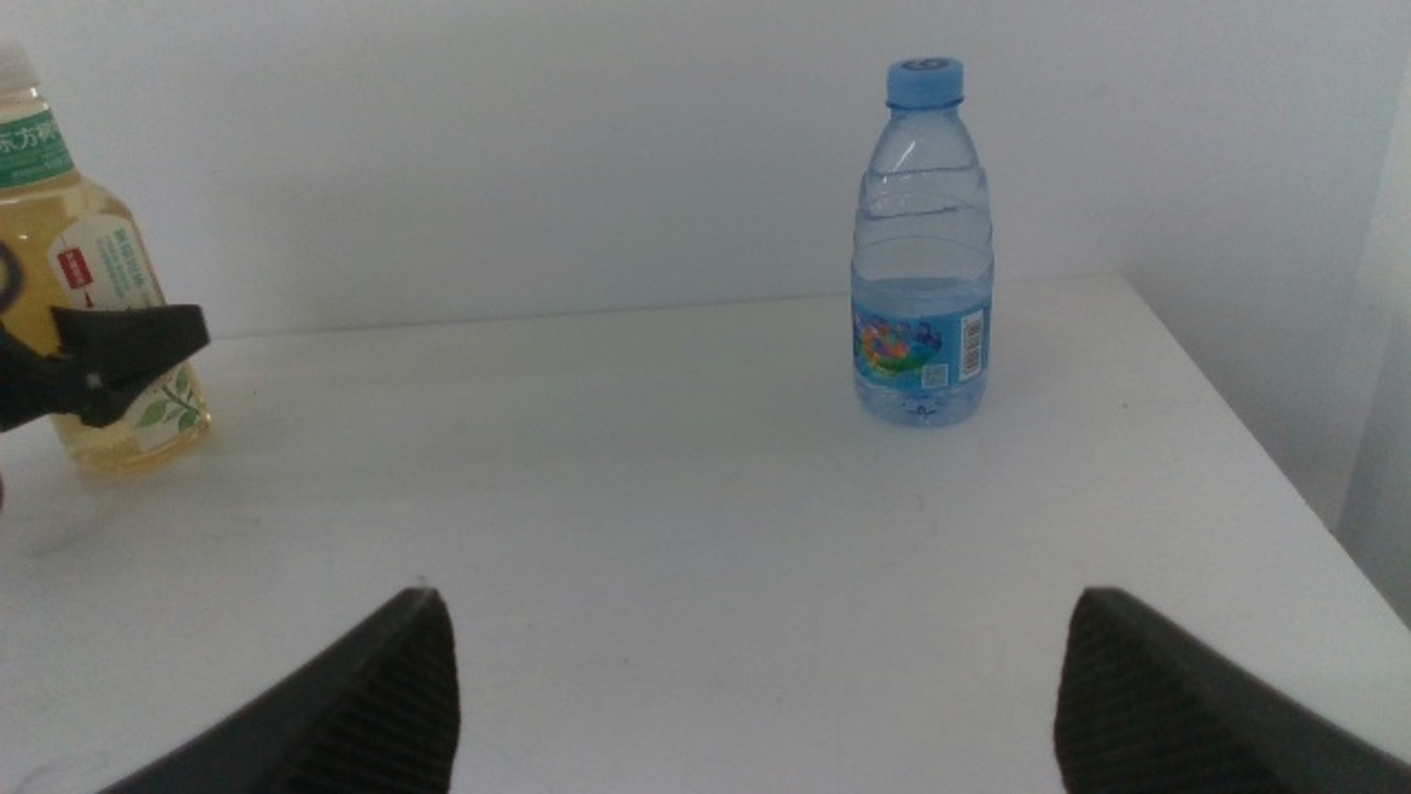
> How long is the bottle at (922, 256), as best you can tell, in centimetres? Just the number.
16.5
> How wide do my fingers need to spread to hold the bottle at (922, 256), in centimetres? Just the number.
6.2
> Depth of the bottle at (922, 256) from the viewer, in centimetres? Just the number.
44.9
